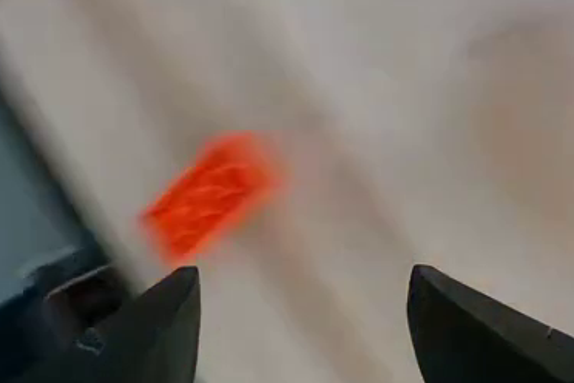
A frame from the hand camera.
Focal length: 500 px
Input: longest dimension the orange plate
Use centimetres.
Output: 6.6 cm
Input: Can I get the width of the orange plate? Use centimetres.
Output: 3.3 cm
